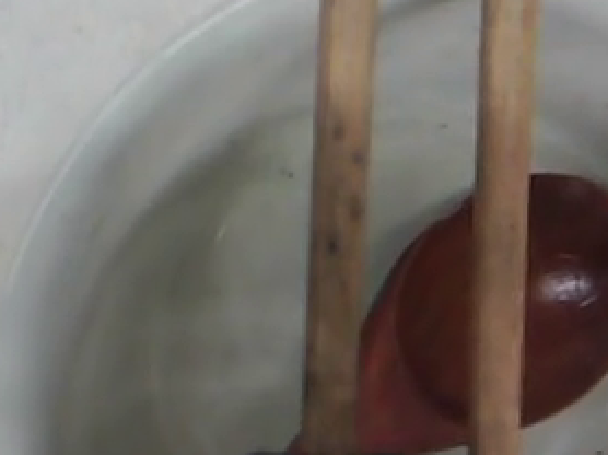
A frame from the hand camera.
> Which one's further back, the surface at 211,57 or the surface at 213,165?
the surface at 213,165
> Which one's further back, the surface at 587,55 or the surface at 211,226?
the surface at 211,226
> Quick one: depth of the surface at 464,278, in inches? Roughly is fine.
7 inches
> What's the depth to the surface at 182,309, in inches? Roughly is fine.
7 inches
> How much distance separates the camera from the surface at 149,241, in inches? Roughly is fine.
7 inches
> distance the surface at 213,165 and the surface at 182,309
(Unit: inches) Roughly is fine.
1 inch
